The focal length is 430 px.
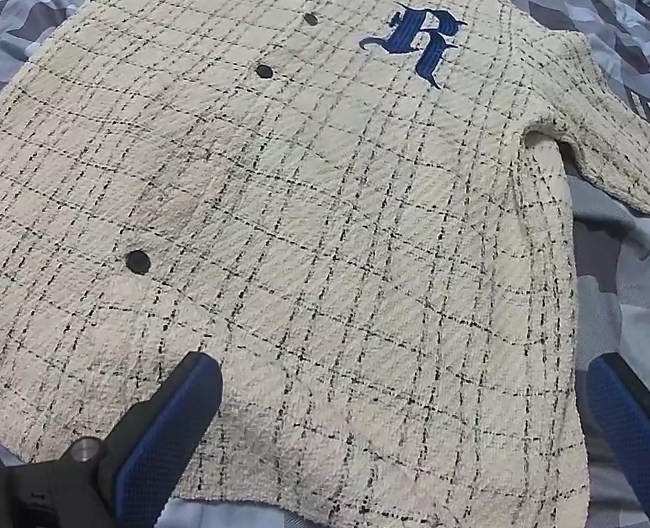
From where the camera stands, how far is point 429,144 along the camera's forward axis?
309 mm

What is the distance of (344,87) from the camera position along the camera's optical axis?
1.140ft

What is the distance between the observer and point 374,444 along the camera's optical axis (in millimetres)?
208

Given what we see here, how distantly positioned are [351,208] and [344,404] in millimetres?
123

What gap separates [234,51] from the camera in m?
0.35

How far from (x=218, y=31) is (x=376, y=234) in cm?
27.2

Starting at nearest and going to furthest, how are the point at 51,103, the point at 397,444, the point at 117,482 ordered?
the point at 117,482
the point at 397,444
the point at 51,103

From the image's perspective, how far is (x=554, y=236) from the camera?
0.876 ft

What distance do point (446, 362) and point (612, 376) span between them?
0.14 meters

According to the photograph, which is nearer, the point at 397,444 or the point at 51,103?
the point at 397,444

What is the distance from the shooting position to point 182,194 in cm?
27.1

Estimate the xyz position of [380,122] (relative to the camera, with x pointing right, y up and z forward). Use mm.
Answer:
(42, 112, 325)

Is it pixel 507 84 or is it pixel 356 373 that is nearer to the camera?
pixel 356 373

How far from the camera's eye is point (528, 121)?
311 mm

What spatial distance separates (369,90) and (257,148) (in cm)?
11.9

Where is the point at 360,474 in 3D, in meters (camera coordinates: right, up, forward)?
(0.011, -0.088, 0.162)

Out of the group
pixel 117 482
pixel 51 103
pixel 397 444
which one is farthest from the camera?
pixel 51 103

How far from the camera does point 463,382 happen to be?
22.5cm

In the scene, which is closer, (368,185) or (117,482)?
(117,482)

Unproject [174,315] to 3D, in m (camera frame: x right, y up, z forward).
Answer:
(-0.076, -0.026, 0.205)

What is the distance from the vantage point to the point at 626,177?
31.2 cm

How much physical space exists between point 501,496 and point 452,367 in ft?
0.26

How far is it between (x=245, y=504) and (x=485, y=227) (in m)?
0.23
